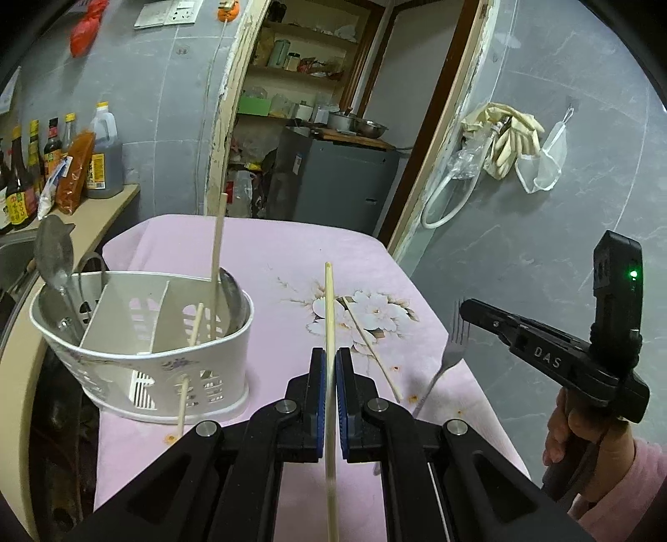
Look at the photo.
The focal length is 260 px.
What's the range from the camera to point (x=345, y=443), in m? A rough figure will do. 0.07 metres
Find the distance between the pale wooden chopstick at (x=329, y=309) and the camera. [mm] 153 millimetres
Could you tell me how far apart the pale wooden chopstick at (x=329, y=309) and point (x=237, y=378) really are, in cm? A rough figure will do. 10 centimetres
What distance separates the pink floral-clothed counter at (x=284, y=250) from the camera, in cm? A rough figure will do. 44 centimetres
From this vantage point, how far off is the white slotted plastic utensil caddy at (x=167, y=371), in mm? 131 millimetres
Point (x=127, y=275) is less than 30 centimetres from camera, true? yes
